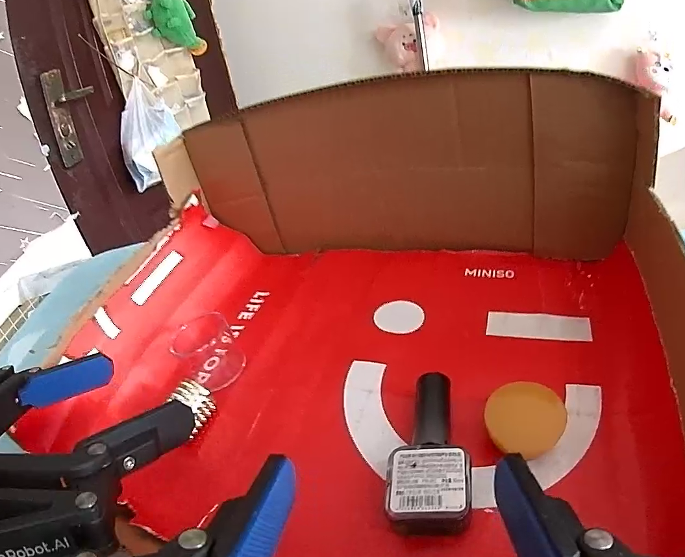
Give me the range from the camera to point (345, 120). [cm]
26.9 centimeters
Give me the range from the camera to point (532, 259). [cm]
26.8 centimeters
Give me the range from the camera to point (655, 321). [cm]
16.2 centimeters
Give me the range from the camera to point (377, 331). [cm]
24.4 centimeters
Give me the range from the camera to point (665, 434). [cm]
11.9 centimeters
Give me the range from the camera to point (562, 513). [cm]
6.7 centimeters
